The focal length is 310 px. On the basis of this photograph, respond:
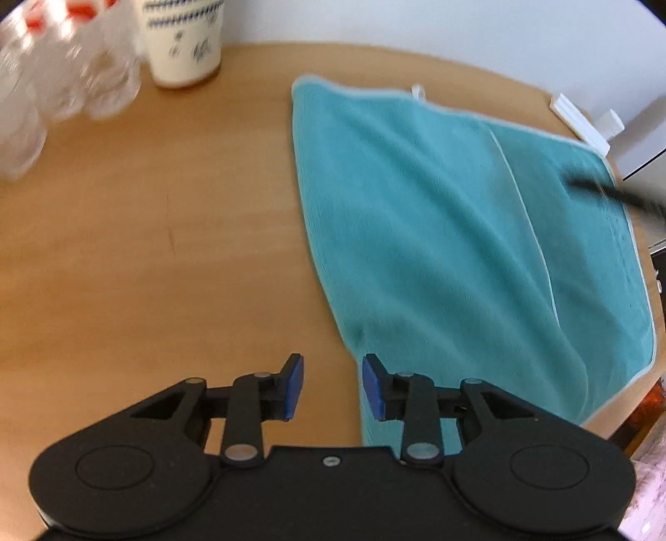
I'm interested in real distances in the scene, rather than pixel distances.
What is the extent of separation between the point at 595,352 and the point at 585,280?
0.084 metres

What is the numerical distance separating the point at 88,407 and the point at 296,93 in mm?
302

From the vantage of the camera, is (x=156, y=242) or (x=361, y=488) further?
(x=156, y=242)

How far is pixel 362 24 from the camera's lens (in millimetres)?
249

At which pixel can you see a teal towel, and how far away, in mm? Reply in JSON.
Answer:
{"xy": [437, 217], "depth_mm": 228}

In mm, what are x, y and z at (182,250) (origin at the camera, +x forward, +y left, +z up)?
(196, 107, 19)

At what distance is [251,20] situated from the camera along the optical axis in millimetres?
225

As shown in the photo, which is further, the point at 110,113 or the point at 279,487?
the point at 110,113

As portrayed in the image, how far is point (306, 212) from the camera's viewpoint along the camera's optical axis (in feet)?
0.678

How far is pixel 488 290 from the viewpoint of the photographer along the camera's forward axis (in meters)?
0.226

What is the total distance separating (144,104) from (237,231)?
175mm

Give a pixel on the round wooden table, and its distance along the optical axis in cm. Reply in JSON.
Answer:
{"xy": [146, 229], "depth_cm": 19.3}

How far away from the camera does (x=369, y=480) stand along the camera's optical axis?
5.0 cm

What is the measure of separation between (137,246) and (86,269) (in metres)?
0.049

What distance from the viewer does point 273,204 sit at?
8.57 inches

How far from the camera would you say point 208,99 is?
23.2cm

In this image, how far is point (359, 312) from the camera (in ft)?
0.648

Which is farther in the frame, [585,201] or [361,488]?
[585,201]

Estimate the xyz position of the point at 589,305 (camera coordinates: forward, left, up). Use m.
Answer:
(0.266, -0.286, -0.030)
